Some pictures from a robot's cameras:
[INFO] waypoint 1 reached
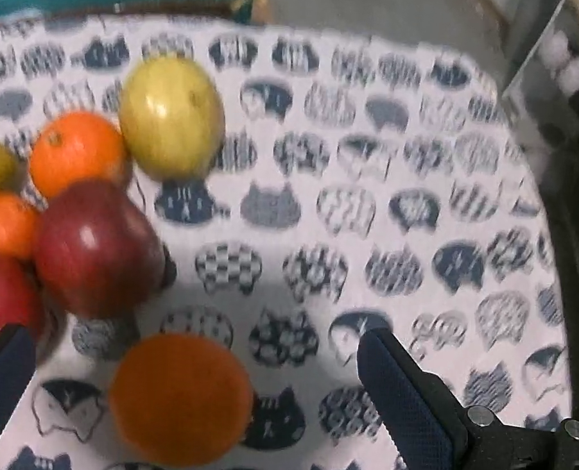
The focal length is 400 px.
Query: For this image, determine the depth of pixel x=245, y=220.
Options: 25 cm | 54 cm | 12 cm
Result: 25 cm
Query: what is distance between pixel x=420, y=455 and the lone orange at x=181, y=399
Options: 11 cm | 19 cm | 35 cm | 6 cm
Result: 11 cm
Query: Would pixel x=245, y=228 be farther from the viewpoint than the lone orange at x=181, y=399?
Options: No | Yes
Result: Yes
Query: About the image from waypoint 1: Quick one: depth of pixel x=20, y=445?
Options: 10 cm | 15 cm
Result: 15 cm
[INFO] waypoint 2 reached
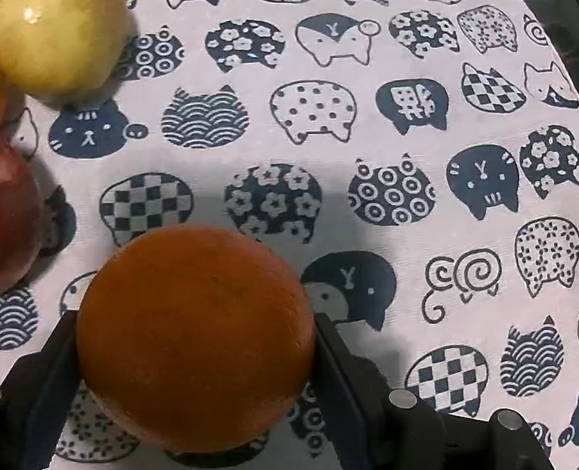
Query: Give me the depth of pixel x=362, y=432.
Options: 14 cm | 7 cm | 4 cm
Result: 7 cm
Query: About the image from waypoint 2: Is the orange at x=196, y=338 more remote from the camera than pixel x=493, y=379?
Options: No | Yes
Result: No
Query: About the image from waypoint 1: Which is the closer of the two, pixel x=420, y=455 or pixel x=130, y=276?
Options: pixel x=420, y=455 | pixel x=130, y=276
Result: pixel x=420, y=455
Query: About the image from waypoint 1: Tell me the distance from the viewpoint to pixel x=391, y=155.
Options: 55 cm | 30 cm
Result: 30 cm
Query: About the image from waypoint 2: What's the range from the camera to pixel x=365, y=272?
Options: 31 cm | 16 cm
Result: 16 cm
